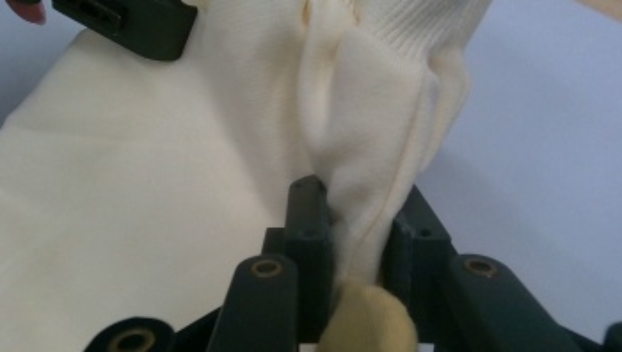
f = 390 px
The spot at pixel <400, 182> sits 79 millimeters from the camera.
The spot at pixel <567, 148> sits 165 millimeters from the camera.
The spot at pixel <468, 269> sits 67 millimeters from the camera.
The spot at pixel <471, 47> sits 198 millimeters from the camera.
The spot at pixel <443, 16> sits 80 millimeters from the camera.
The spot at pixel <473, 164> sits 166 millimeters from the camera.
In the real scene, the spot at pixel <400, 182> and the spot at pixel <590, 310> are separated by 109 millimeters, point to point.
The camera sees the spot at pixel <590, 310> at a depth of 135 millimeters.
